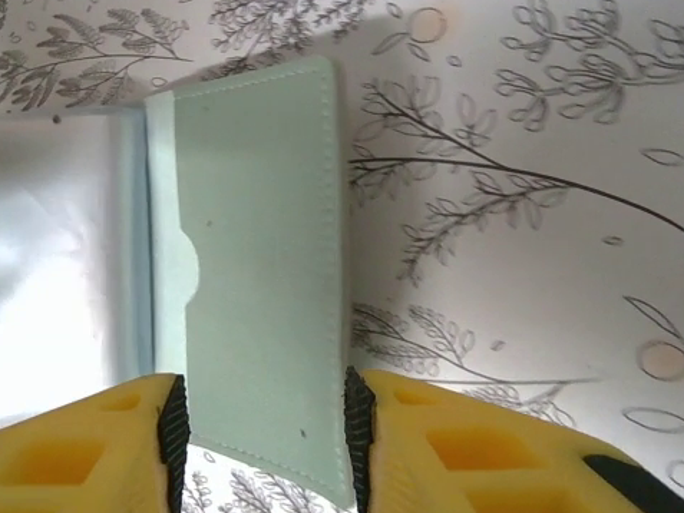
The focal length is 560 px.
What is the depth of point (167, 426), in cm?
8.1
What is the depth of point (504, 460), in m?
0.070
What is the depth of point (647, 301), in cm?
11.5
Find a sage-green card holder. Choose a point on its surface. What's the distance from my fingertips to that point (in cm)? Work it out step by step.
Where the fingertips would meet: at (266, 397), depth ≈ 9.3 cm
Sage-green card holder: at (244, 148), depth ≈ 15.3 cm
Forward = object depth − fingertip depth = 15.3 − 9.3 = 6.0 cm
Right of the fingertips ≈ -0.5 cm
Down from the fingertips ≈ -4.5 cm
Distance = √(forward² + right² + down²) = √(6.0² + (-0.5)² + (-4.5)²) = 7.5 cm
